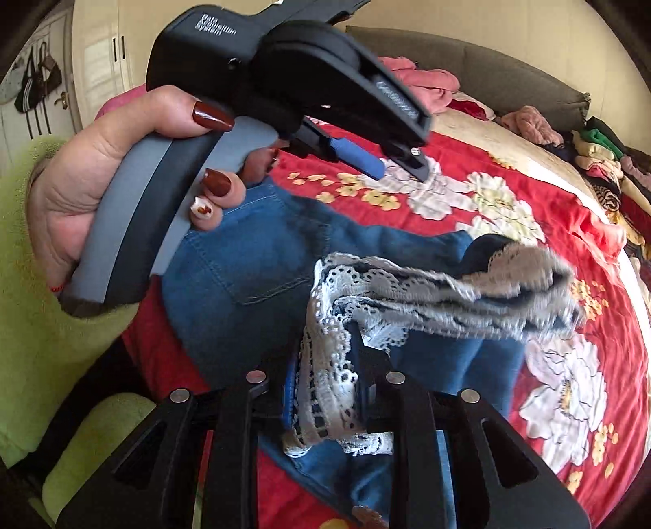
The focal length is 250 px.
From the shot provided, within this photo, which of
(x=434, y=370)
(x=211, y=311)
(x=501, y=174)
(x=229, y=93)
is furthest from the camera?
(x=501, y=174)

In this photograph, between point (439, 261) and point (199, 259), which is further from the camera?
point (439, 261)

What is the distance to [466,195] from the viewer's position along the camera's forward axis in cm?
29.8

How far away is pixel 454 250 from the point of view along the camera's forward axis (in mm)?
200

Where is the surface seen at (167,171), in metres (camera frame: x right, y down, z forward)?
(-0.061, -0.038, 0.080)

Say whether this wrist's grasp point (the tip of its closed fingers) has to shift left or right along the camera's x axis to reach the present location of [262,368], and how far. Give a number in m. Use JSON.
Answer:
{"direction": "left", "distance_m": 0.023}

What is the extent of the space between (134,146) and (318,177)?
0.269m

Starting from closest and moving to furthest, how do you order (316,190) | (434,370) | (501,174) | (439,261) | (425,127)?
(425,127) < (434,370) < (439,261) < (316,190) < (501,174)

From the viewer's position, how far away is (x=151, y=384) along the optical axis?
13.7cm

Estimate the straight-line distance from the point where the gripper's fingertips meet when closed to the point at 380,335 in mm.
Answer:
32

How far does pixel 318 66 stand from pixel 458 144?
1.676ft

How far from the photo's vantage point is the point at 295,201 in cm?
25.2

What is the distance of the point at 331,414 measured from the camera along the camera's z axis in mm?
72

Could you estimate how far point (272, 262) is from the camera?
0.192 m

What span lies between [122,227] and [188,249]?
0.101 meters

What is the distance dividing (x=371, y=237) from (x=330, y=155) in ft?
0.260

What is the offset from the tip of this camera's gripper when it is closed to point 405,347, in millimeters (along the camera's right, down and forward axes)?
(48, 11, 10)

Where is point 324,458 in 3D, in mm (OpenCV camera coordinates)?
(1, 102, 105)

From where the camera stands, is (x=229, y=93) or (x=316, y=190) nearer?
(x=229, y=93)

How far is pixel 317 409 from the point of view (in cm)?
7.4

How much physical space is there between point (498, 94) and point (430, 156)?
1.709 m

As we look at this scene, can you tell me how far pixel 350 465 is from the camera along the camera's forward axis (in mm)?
102

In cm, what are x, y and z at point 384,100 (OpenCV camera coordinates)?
(2.3, -6.3, 7.6)

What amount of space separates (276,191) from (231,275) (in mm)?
113

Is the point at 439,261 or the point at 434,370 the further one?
the point at 439,261

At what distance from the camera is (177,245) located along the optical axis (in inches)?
3.73

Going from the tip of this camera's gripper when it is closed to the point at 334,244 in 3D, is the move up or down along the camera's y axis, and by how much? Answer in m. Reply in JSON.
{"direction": "up", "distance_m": 0.055}
